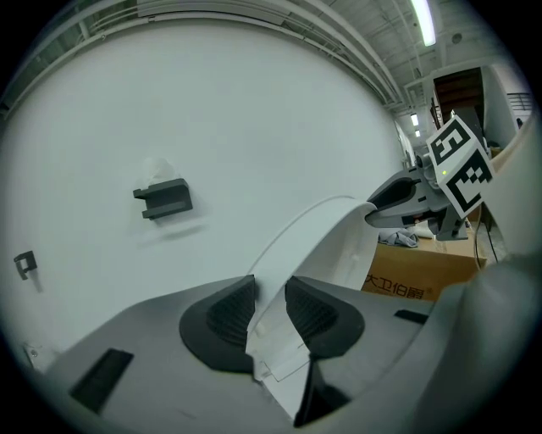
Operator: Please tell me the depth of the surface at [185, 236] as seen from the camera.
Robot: 43.0 centimetres.
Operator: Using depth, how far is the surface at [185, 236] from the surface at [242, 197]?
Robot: 27.1 centimetres.
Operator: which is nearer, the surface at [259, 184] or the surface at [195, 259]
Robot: The surface at [195, 259].
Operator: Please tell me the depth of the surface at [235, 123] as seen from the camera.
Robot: 48.8 centimetres.
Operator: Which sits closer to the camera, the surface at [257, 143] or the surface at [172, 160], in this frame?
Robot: The surface at [172, 160].
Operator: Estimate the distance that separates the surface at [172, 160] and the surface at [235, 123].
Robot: 31.2 centimetres.
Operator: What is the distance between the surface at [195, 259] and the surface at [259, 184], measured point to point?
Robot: 41.0 centimetres.
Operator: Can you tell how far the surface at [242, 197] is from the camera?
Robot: 51.9 centimetres.
